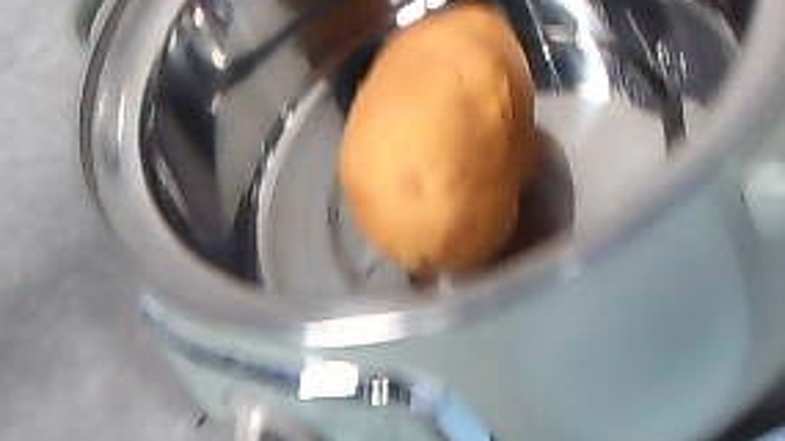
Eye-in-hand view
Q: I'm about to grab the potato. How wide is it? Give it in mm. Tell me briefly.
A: 67 mm
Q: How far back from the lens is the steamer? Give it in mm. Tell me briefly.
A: Close to 329 mm.
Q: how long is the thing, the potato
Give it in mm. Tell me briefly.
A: About 94 mm.
